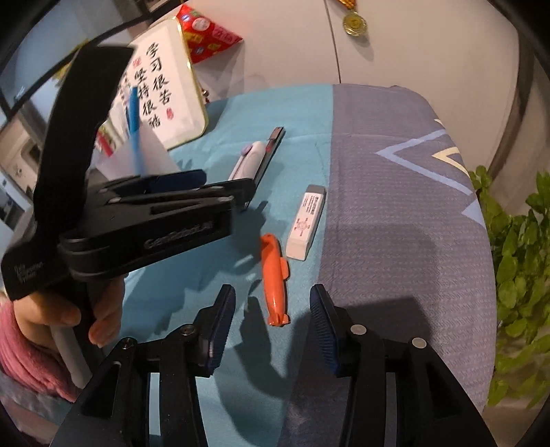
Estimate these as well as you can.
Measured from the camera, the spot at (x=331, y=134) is 8.5 in away.
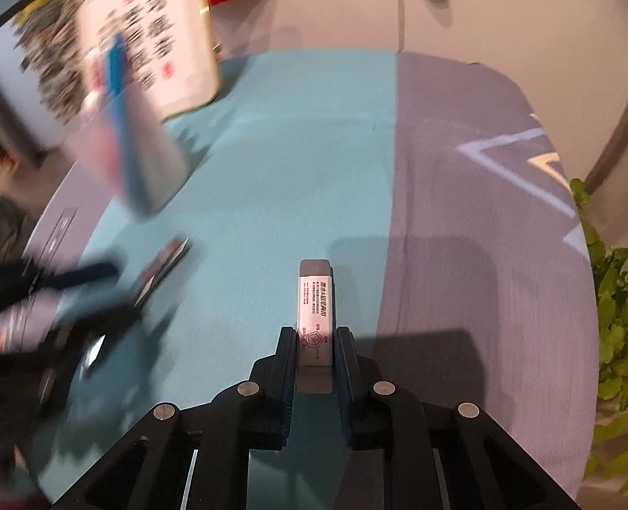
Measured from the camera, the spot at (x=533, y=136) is 7.0 in away.
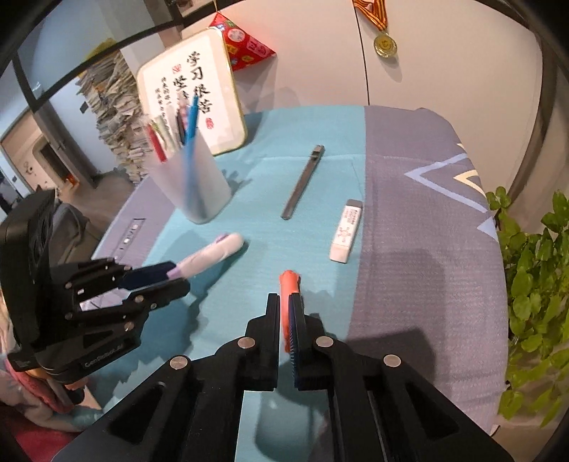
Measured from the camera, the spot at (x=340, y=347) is 2.9 in away.
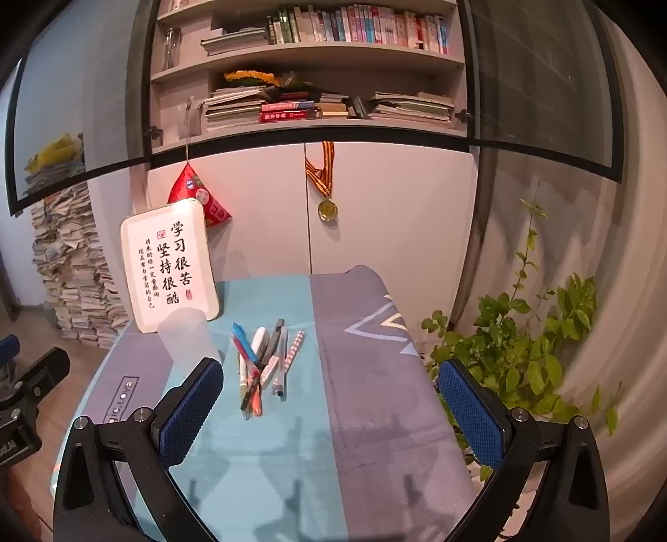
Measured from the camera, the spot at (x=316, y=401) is 12.5 in away.
